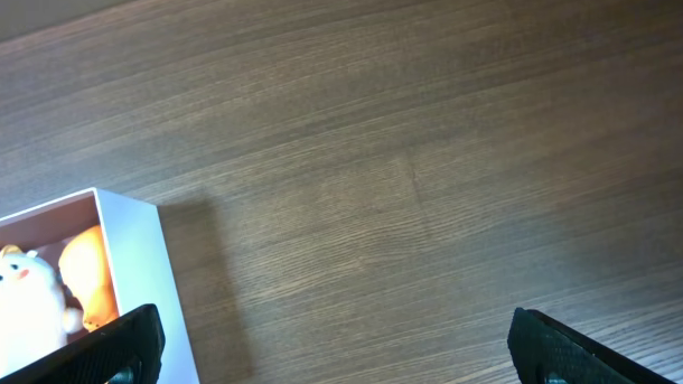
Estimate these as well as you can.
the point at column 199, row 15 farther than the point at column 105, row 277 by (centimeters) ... 12
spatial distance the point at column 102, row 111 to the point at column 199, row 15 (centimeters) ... 16
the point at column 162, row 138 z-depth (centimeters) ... 40
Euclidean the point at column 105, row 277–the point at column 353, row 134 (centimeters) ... 26
